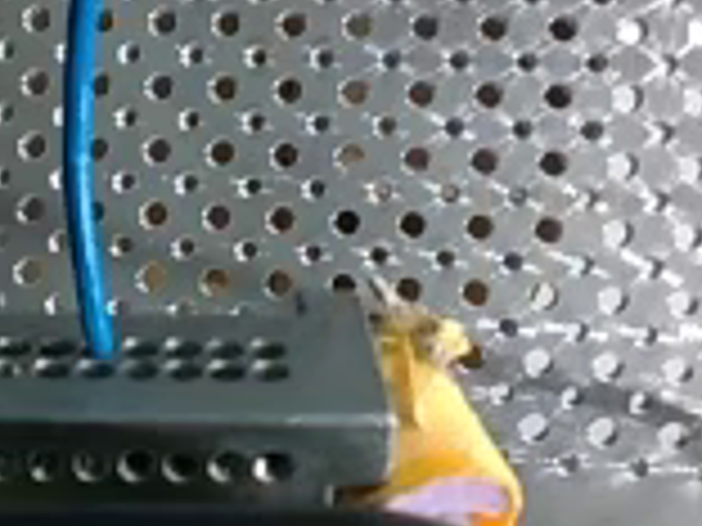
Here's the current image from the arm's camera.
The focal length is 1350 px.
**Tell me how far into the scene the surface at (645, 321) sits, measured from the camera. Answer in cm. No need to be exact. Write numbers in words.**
forty-four centimetres

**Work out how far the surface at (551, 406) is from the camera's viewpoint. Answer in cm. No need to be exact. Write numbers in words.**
forty-four centimetres

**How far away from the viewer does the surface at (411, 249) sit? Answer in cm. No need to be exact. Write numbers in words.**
forty-four centimetres

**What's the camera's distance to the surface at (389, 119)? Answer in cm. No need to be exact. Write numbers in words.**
forty-four centimetres

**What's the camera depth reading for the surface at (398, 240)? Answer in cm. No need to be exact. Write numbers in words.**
forty-four centimetres

